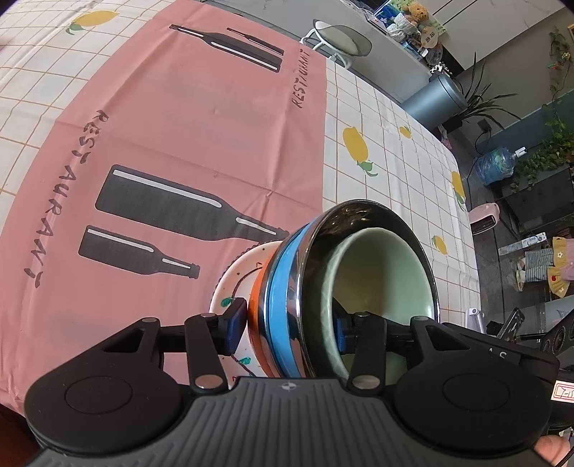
Prompt: The spot at (316, 107) or the spot at (182, 99): which one is nearer the camera?
Response: spot at (182, 99)

Prompt: Please tell me the depth of the spot at (306, 168) as seen from the camera. Give it in centimetres.
Response: 26.4

Prompt: is the spot at (373, 41) closer than 50 cm to the camera
(Y/N)
Response: N.

Prompt: What depth would a depth sensor at the camera report for the spot at (348, 89)? Give it in centimetres.
Response: 37.0

Prompt: What is the true 3D distance from the spot at (409, 108) to the spot at (182, 99)? Give it in centimetres.
Response: 152.0

Prompt: Camera-to-spot at (409, 108) range? Give it in centimetres.
Response: 132.1

Prompt: Based on this photo, what's the distance between the spot at (316, 107) and the spot at (373, 41)? Give it in centimetres.
Response: 126.8

